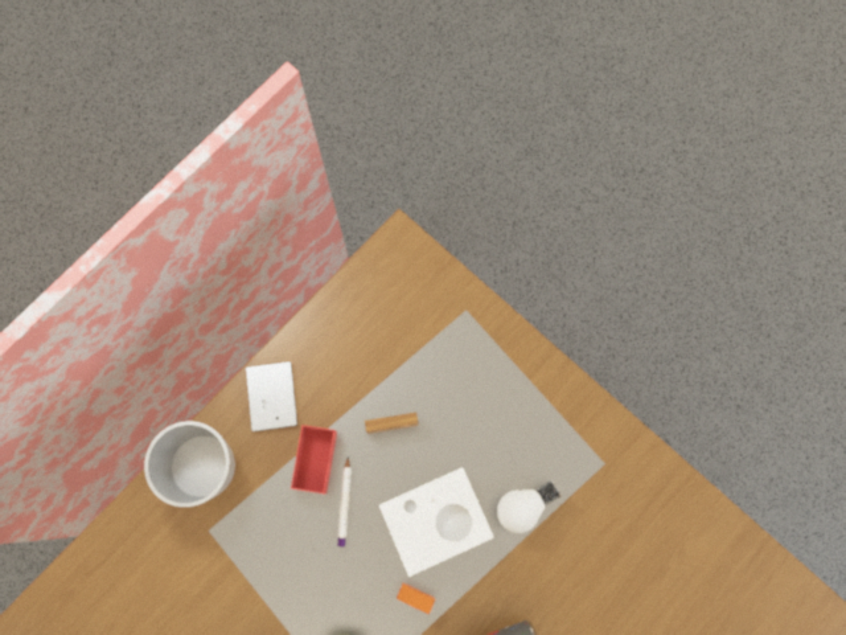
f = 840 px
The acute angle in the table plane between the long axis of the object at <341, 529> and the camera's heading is 1 degree.
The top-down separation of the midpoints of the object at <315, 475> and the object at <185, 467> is 14.9 cm.
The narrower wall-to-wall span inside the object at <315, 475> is 4.0 cm.
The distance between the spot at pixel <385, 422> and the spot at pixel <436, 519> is 14.0 cm.
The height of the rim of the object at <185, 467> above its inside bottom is 7.4 cm.
